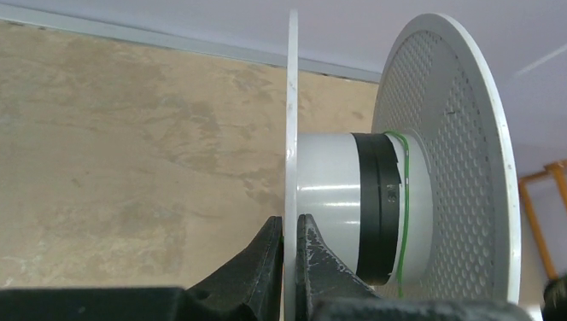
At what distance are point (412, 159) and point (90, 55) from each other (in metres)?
0.440

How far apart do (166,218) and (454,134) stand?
370mm

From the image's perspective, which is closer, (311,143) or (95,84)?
(311,143)

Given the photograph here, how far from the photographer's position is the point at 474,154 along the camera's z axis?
12.9cm

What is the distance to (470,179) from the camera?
0.428ft

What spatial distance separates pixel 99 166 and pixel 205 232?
0.462 feet

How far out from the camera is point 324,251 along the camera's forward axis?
0.102m

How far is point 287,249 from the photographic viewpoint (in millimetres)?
105

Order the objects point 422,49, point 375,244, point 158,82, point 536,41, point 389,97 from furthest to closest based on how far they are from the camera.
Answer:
point 536,41
point 158,82
point 389,97
point 422,49
point 375,244

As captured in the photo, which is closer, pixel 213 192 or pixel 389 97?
pixel 389 97

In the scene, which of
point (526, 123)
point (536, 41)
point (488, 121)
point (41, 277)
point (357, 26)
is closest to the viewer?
point (488, 121)

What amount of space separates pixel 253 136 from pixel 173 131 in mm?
109

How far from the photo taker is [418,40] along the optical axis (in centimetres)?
18.8

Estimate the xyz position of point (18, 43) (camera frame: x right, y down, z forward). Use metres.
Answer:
(-0.298, -0.132, 0.435)

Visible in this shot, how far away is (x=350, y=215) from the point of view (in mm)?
159

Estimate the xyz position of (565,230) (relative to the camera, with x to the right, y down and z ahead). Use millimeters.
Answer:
(570, 143, 691)

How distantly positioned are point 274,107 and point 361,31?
200 millimetres

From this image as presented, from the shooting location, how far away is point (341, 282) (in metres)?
0.081

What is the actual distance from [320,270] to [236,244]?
0.392 meters

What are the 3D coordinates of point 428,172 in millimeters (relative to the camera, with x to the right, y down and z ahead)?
(66, 5, 163)

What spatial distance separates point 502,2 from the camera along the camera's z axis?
0.570 m

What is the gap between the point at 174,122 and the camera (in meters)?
0.485

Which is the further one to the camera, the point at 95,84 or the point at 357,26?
the point at 357,26
